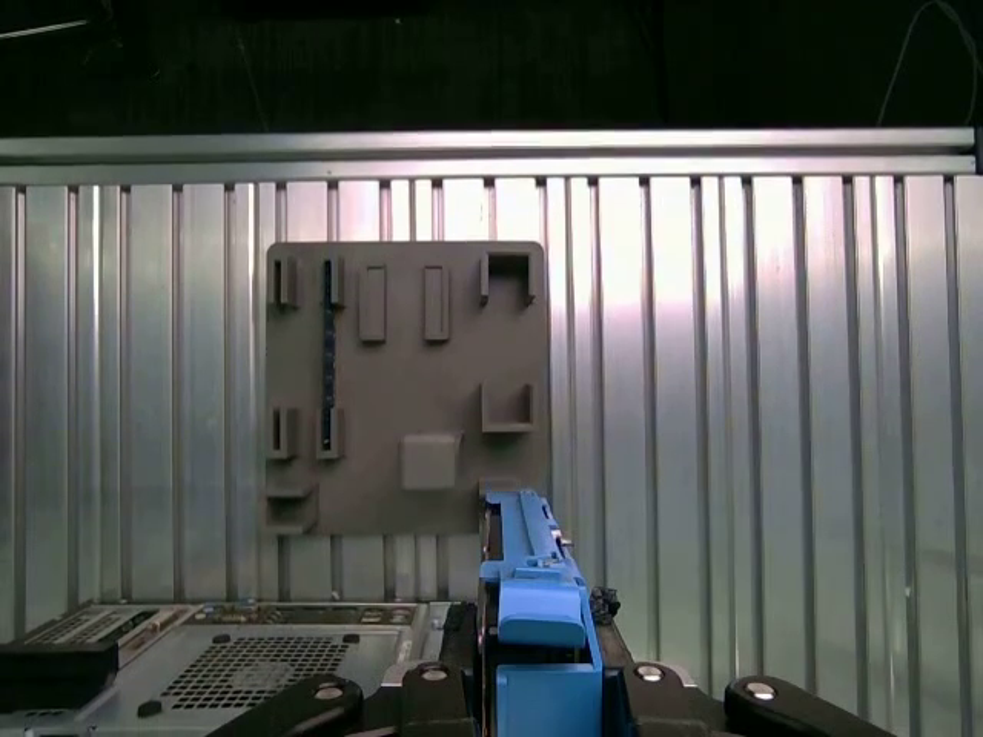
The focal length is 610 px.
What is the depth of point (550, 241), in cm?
46.1
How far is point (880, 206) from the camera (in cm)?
46.5
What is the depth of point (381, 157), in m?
0.462
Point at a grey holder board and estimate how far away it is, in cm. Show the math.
Pixel: (427, 410)
Endpoints: (407, 243), (407, 532)
Span in the image = 532 - 243 = 289 px
Real span ~ 21.3 cm
Depth = focal length * real span / span in the image = 610 * 21.3 / 289 = 45.0 cm
